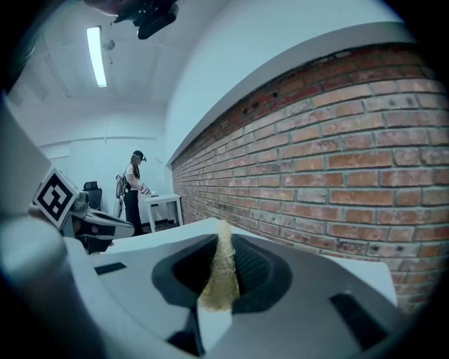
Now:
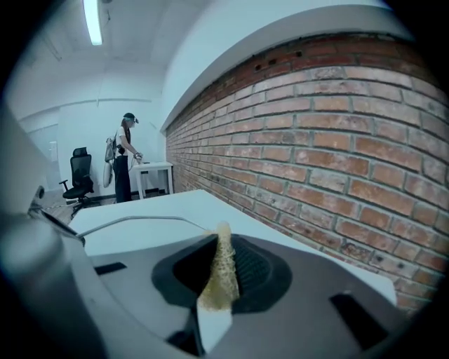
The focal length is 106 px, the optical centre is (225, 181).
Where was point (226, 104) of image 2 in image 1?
[224, 143]
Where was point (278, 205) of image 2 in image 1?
[277, 222]
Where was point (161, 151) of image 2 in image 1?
[168, 183]
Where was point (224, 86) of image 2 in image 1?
[220, 128]
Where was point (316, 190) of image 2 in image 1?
[304, 205]
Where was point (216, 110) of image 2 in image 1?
[216, 149]
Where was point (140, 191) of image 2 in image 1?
[151, 222]
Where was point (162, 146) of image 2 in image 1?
[169, 179]
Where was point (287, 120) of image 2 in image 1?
[273, 154]
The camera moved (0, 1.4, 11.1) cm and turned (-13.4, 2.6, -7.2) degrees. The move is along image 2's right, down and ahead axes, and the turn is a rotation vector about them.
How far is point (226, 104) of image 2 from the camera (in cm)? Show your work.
In image 1: (224, 143)
Lens distortion: too large to triangulate
Depth: about 52.0 cm
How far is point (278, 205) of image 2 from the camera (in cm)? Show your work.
In image 1: (277, 222)
Lens distortion: too large to triangulate
Depth: about 37.0 cm
